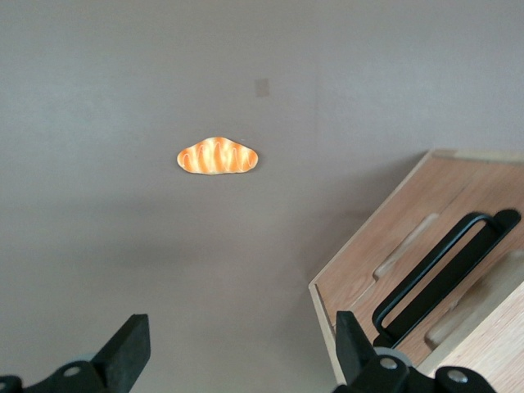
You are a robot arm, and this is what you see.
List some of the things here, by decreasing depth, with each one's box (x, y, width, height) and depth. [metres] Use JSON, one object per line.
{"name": "orange bread", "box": [177, 137, 81, 38], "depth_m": 0.522}
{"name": "wooden box", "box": [309, 150, 215, 242], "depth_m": 0.269}

